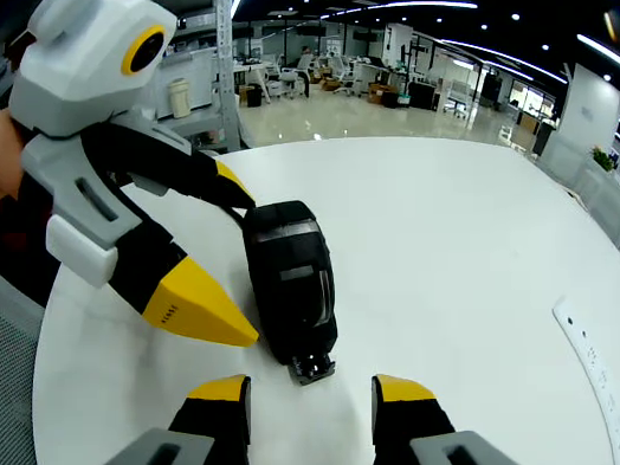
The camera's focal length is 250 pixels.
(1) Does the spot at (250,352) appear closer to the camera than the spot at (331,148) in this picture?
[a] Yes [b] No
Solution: [a]
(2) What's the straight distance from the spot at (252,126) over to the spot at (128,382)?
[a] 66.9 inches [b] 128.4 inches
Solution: [b]
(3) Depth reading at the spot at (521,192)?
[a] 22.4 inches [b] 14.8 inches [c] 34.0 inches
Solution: [b]
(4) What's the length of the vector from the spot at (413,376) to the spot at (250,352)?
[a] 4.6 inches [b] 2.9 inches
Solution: [a]
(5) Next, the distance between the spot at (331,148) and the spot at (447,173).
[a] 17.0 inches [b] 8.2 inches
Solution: [b]
